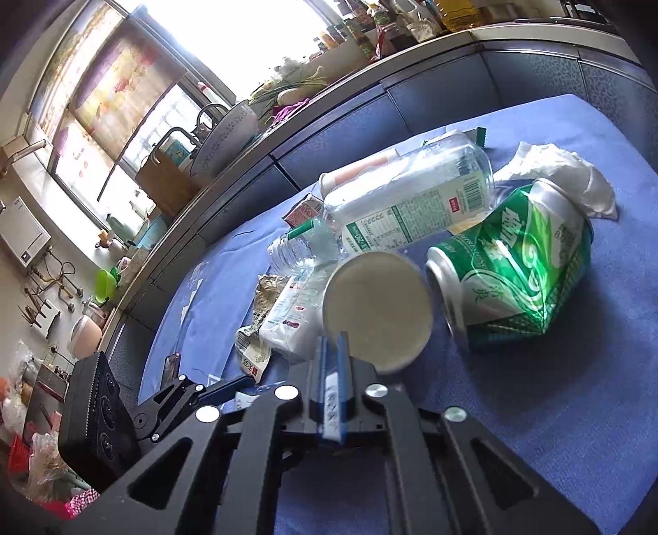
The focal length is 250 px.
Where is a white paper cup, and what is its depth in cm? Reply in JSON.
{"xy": [378, 298], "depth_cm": 14.8}
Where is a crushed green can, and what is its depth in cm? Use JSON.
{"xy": [503, 277], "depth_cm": 11.4}
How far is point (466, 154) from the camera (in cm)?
15.2
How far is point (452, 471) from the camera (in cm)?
4.9
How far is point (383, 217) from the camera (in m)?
0.18
